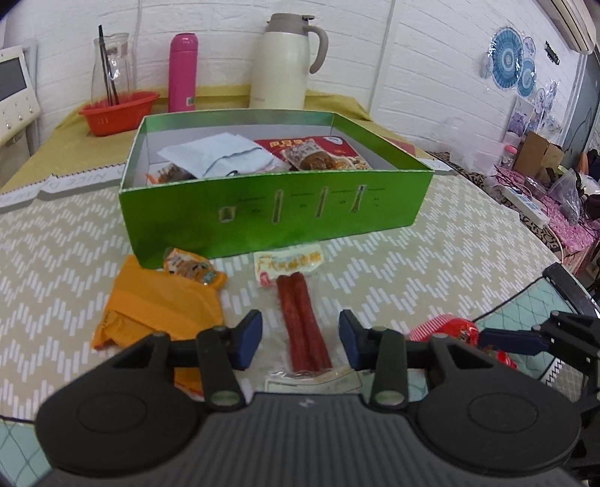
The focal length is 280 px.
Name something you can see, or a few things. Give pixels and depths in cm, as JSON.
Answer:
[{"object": "small snack", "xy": [191, 268], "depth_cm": 17.5}, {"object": "red basket", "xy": [117, 112], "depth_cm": 37.7}, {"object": "green box", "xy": [277, 210], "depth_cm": 20.4}, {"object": "orange packet", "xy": [161, 304], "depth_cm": 14.0}, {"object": "pink bottle", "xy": [182, 71], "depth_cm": 45.2}, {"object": "cream jug", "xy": [284, 60], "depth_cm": 49.7}]

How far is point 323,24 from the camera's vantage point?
21.69 inches

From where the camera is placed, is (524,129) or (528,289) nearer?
(528,289)

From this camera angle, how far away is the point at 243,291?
189 mm

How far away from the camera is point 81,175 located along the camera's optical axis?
27.9 centimetres

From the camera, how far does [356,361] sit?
0.097 m

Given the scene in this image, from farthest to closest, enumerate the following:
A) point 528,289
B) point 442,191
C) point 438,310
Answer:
point 442,191, point 528,289, point 438,310

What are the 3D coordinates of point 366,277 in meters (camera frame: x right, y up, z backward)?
(0.046, -0.023, -0.221)

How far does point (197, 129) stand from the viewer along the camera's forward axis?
1.034ft

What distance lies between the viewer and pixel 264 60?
502mm

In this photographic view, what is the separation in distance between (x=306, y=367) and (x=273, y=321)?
4.4cm

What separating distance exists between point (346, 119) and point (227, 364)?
375 mm

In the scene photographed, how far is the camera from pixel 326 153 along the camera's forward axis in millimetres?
254

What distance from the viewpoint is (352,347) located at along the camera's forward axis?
10.4 cm

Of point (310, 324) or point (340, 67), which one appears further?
point (340, 67)

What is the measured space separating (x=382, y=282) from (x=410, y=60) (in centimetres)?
82.0

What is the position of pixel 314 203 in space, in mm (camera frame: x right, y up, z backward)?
(4, 35, -214)

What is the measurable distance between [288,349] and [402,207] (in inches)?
7.16
